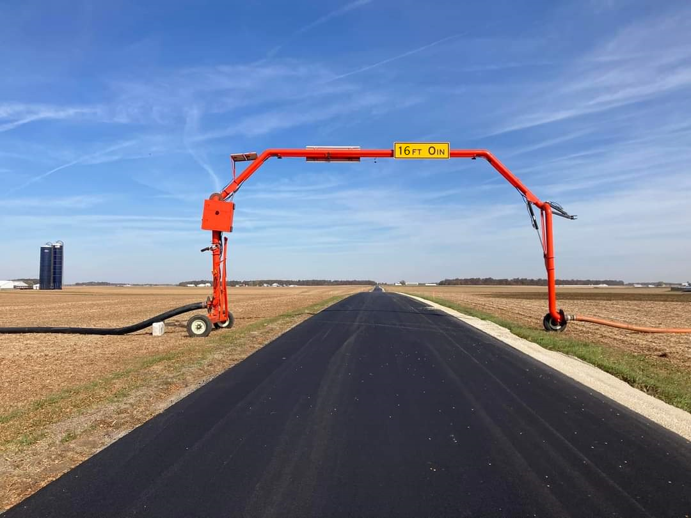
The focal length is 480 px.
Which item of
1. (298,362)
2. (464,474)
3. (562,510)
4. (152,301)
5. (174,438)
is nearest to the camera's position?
(562,510)

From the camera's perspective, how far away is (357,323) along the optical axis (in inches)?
823

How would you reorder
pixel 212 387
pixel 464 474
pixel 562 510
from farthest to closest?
pixel 212 387, pixel 464 474, pixel 562 510

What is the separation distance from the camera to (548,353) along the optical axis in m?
13.5

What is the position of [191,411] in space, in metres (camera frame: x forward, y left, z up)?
(7.14, 2.30, -2.28)

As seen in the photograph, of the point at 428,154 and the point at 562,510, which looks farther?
the point at 428,154

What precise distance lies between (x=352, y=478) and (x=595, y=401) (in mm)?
5178

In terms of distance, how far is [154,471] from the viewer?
4875mm

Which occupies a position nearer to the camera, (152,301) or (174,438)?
(174,438)

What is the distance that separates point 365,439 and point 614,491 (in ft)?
8.80

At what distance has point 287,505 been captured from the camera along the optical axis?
4129 millimetres

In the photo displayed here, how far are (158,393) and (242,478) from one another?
4411 mm

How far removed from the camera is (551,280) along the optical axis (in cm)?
1820

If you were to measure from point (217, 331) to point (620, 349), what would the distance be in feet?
46.1

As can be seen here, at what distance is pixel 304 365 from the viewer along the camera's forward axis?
10.8 meters

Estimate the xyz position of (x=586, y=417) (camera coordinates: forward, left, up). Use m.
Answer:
(6.89, -3.48, -2.29)

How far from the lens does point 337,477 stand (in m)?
4.74

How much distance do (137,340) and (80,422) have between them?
34.8ft

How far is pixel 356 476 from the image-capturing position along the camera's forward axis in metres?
4.77

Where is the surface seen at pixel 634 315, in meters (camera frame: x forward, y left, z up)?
(30.09, -18.20, -3.57)

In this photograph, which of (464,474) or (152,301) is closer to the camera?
(464,474)

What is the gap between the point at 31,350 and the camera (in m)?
14.3

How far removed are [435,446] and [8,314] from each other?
109ft
